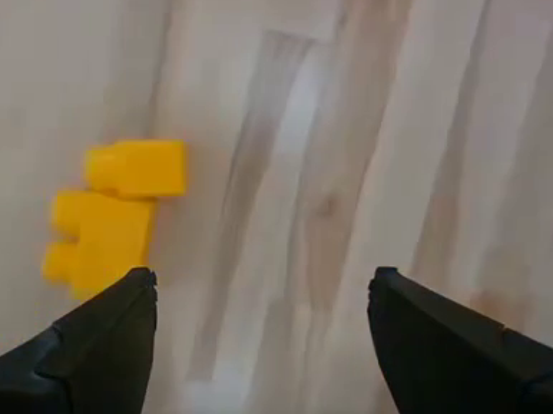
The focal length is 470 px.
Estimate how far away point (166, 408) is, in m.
0.319
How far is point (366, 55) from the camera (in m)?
0.283
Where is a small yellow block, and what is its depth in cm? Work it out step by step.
Pixel: (133, 168)
Edge pixels: (85, 169), (184, 169)
Apparent size = 184 − 85 = 99 px
True size ≈ 6.0 cm
Distance = focal length × true size ÷ apparent size = 470 × 6.0 ÷ 99 = 28.5 cm
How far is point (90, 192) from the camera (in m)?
0.271
